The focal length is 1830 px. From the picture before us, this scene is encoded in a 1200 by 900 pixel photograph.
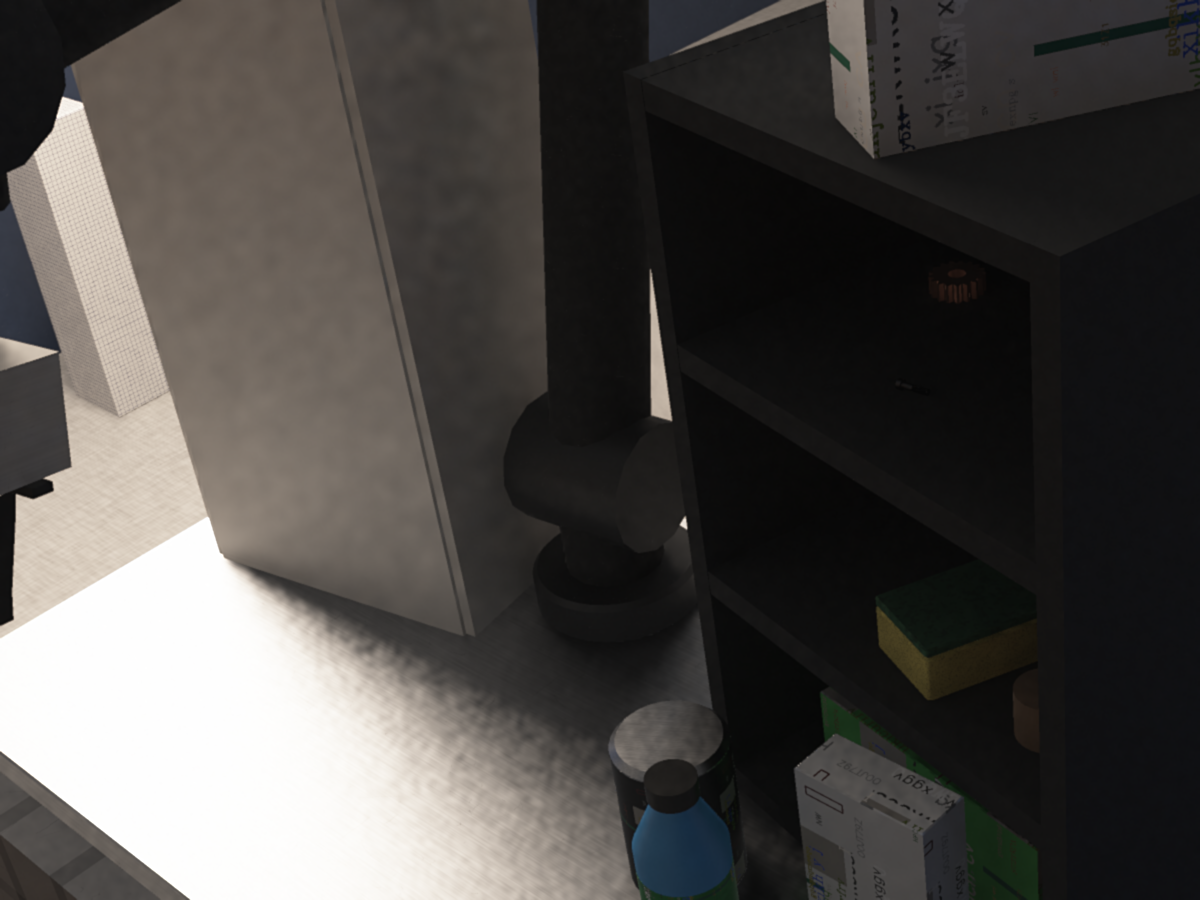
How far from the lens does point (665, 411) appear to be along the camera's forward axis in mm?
3246

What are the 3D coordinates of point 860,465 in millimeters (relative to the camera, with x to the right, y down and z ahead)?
(131, 8, 920)

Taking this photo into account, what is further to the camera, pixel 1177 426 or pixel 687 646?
pixel 687 646

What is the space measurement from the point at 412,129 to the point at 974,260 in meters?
0.388

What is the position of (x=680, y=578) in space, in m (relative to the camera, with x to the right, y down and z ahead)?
(0.060, 0.096, 1.367)

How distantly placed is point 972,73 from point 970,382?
0.197 meters

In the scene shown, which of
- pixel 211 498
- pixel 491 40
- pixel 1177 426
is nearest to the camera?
pixel 1177 426

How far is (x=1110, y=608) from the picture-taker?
83.4cm

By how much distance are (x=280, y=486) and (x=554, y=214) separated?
1.124ft

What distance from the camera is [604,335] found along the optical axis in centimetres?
128.0

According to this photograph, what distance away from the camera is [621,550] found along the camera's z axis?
4.440 ft

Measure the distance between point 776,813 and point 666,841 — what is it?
7.59 inches

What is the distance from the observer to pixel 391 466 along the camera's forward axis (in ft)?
4.412

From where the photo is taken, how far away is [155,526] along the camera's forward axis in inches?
130.67

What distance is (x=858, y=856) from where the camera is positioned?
98.0 centimetres

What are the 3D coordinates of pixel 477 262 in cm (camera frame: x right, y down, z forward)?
(-8.8, -13.4, 131.0)

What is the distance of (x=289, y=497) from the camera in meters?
1.441

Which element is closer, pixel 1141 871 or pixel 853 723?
pixel 1141 871

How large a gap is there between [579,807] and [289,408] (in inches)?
15.07

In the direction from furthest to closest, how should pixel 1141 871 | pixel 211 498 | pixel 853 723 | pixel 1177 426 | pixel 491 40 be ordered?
1. pixel 211 498
2. pixel 491 40
3. pixel 853 723
4. pixel 1141 871
5. pixel 1177 426

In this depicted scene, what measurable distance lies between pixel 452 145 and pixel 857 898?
578 mm

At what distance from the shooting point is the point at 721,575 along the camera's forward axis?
3.674 feet

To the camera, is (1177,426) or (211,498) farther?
(211,498)
